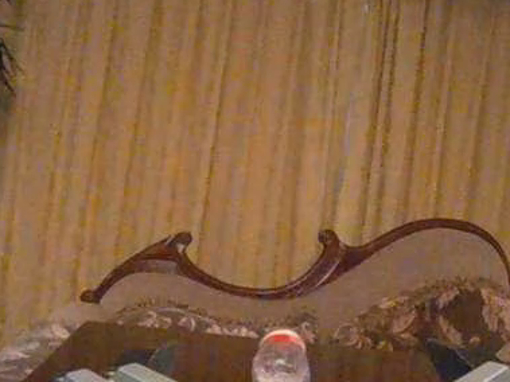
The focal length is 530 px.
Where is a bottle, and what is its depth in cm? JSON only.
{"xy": [279, 365], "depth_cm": 59.2}
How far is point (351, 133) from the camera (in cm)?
260.8
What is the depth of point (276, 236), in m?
2.60
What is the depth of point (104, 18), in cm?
242.3
